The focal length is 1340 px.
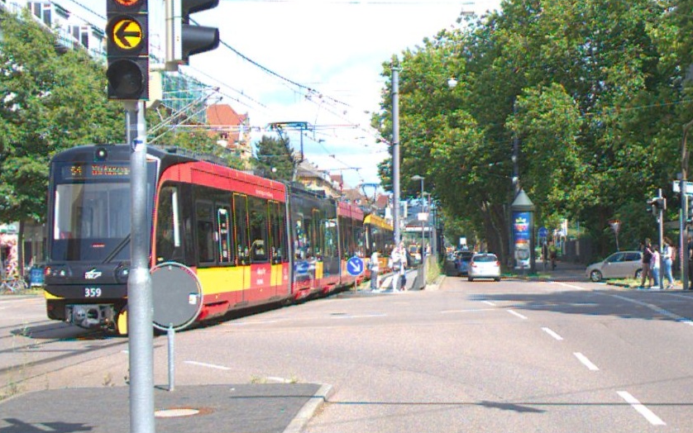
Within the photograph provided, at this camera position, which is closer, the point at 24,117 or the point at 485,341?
the point at 485,341

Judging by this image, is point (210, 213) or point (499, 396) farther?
point (210, 213)

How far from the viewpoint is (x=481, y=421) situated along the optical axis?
38.6ft

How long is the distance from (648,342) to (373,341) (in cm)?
464

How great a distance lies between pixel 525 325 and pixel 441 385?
1226 centimetres

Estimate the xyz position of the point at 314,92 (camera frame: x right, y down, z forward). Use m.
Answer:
(-1.14, -4.37, 49.64)

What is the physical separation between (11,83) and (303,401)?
61.7 metres

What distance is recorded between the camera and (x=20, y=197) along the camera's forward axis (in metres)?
67.7

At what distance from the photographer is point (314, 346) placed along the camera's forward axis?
21616mm

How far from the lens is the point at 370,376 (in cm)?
1634

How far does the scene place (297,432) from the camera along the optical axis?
10907mm

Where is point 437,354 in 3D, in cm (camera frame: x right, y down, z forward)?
(137, 198, 2004)

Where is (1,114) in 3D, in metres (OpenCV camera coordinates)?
(-17.49, -4.95, 70.01)

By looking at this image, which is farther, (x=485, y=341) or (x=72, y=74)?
(x=72, y=74)

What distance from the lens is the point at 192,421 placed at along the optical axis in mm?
11515

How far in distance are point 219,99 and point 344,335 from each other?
27.6m

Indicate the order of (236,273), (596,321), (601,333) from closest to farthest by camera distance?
1. (601,333)
2. (596,321)
3. (236,273)

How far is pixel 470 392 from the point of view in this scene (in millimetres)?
14291

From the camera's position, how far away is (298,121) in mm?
45188

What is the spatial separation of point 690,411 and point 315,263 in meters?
32.5

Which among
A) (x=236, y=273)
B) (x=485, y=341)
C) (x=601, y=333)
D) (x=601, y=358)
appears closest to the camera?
(x=601, y=358)

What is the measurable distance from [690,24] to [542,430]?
174ft

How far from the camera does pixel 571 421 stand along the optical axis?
37.7 ft
